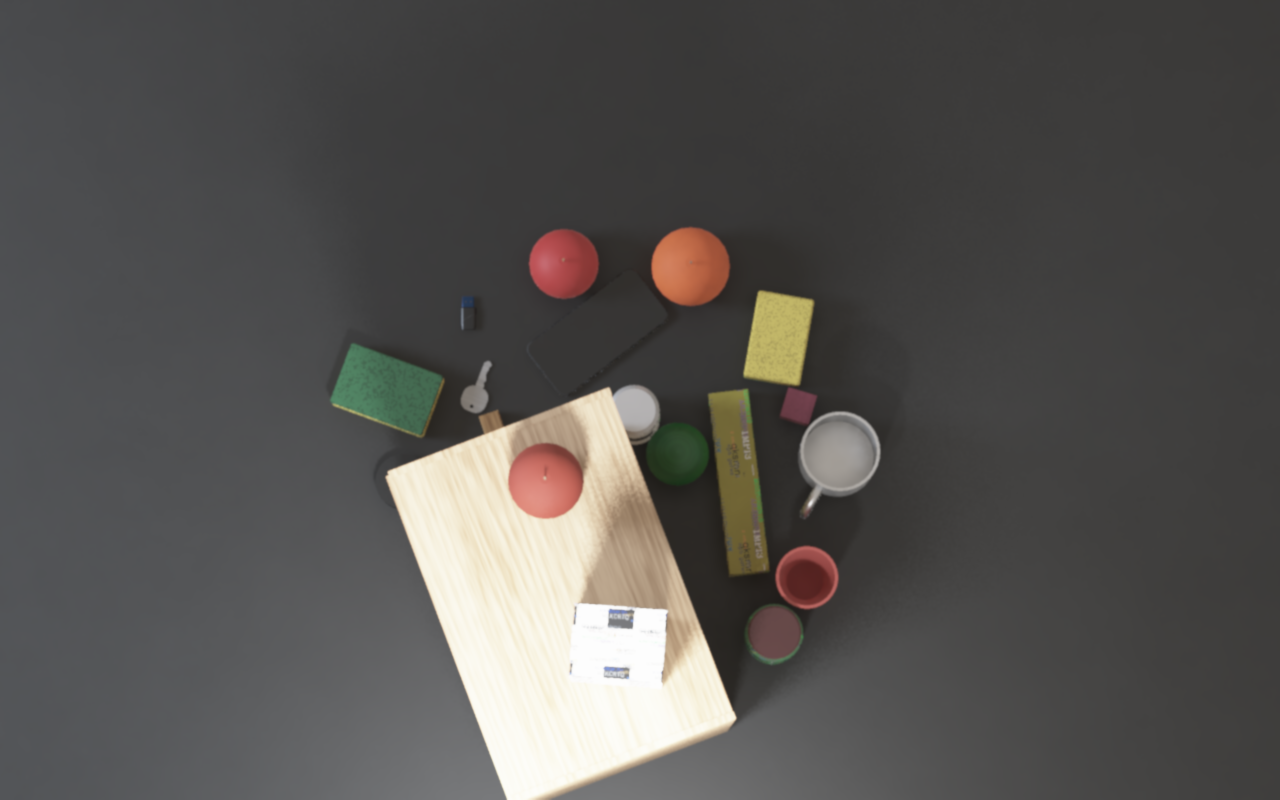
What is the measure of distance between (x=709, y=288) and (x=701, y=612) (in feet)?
1.139

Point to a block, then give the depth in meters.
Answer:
(491, 422), 5.715 meters

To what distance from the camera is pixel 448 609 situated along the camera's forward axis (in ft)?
16.823

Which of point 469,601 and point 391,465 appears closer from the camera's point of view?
point 469,601

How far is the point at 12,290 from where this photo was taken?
5749 millimetres

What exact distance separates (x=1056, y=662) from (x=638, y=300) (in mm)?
591

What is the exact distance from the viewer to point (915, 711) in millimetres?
5710

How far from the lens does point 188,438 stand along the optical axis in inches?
225.81

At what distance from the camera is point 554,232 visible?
18.713 feet

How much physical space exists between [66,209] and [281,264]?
239 millimetres

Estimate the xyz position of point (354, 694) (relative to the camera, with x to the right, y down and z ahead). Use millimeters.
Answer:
(-305, 314, 5713)

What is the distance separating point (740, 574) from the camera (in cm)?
569.8

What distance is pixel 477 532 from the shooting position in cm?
513.4

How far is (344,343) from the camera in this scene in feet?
18.844

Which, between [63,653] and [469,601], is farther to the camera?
[63,653]

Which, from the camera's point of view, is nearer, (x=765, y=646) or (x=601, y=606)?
(x=601, y=606)

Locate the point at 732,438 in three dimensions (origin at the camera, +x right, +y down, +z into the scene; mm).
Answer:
(98, 41, 5696)

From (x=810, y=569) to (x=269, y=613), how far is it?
1.903 feet
